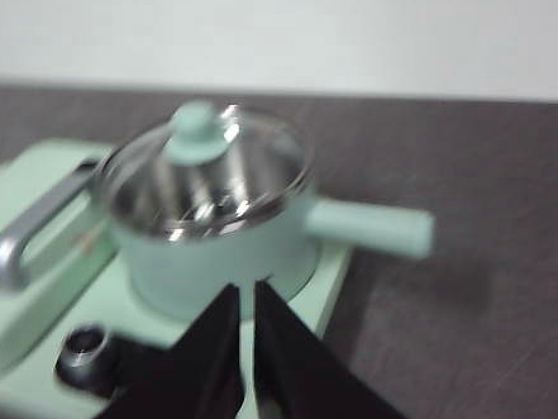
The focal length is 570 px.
Does the steamer at (210, 224) lie on the left-hand or right-hand side of the gripper?

Confirmed: left.

How far past the fingertips, in the pointing direction, is the steamer at (210, 224)? Roughly is fine.

The steamer at (210, 224): 21 centimetres.

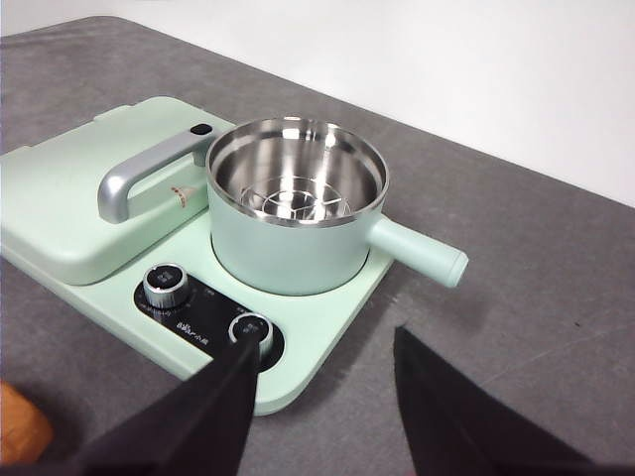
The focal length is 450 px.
Does the chrome handle lie on the left-hand or right-hand side of the gripper?

Confirmed: left.

How far past the fingertips, in the pointing direction, is the chrome handle? Roughly is fine.

The chrome handle: 26 centimetres.

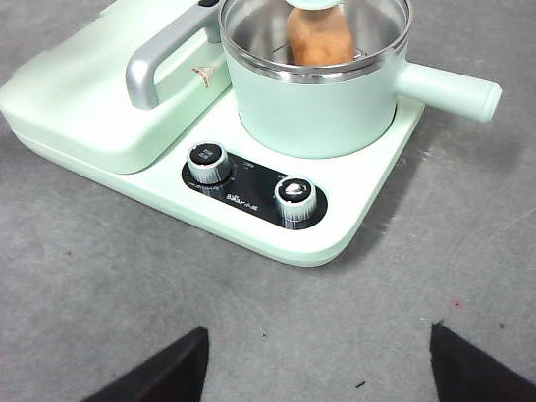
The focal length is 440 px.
How far past the fingertips, in the pointing direction, is the steamer at (314, 112)? Roughly is fine.

The steamer at (314, 112): 26 centimetres.

